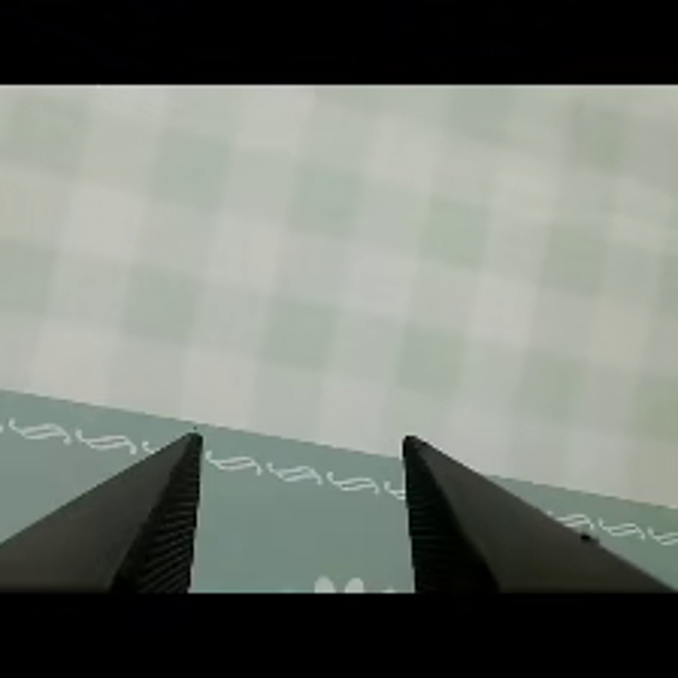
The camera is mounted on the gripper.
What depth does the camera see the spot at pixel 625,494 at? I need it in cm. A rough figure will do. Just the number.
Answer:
44
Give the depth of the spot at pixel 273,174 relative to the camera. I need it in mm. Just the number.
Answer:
404
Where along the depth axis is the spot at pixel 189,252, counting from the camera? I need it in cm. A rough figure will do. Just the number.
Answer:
40
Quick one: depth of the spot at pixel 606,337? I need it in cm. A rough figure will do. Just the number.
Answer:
44
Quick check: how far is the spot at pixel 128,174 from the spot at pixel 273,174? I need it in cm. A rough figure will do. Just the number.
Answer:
8
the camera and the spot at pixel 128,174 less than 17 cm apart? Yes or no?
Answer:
no
